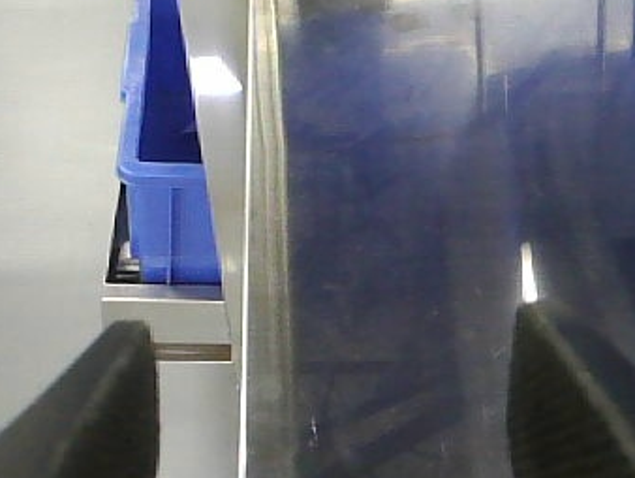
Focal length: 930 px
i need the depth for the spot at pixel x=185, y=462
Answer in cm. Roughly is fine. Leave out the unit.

121

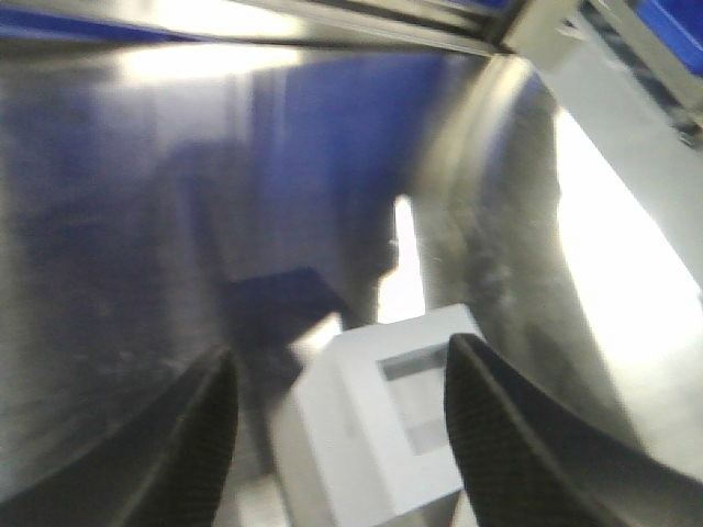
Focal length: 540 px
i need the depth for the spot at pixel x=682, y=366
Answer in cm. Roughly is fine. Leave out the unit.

46

